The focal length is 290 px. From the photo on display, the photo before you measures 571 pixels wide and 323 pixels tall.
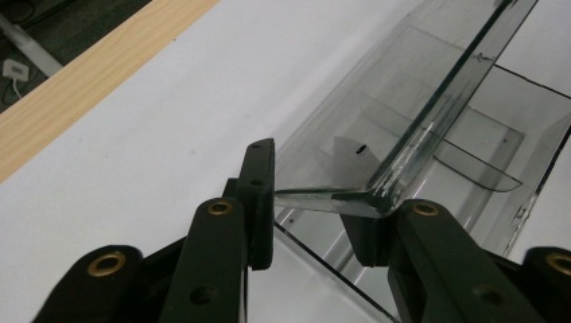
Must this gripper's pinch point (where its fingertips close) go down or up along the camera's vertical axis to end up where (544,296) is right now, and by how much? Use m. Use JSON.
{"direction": "down", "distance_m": 0.019}

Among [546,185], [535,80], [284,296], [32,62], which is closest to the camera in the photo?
[284,296]

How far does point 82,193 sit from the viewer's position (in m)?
0.230

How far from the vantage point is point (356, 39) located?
28.2 cm

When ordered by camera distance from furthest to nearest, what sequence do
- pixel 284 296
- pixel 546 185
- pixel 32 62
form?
pixel 32 62
pixel 546 185
pixel 284 296

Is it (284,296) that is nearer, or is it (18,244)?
(284,296)

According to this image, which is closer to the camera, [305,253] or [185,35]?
[305,253]

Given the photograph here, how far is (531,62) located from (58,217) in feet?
1.364

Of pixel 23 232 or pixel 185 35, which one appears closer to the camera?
pixel 23 232

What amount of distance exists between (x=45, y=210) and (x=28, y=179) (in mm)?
36

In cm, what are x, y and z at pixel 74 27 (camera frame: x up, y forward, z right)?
(57.0, 122.9, -89.5)

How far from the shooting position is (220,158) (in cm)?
23.6

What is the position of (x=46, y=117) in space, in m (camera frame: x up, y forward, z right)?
(0.045, 0.292, -0.241)

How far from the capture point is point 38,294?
0.199 m

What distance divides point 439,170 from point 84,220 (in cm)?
27.1

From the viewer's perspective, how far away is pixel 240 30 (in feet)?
0.977

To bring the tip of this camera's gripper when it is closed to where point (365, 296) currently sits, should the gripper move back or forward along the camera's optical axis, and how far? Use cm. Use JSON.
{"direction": "forward", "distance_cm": 5.4}

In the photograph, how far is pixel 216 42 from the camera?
11.51 inches

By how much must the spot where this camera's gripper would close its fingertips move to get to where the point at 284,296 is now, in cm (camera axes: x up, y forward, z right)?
(-8.0, 7.5, -1.0)

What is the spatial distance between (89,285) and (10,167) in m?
0.308

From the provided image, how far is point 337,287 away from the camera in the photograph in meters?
0.190

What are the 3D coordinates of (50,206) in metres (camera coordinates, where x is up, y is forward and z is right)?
(-0.035, 0.226, -0.184)

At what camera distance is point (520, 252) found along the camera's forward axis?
19.2 centimetres

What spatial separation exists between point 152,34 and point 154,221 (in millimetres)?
231

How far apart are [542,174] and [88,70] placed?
1.340 feet

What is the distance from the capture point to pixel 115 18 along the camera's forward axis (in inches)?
48.89

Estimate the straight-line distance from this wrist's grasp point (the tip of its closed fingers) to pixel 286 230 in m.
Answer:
0.095
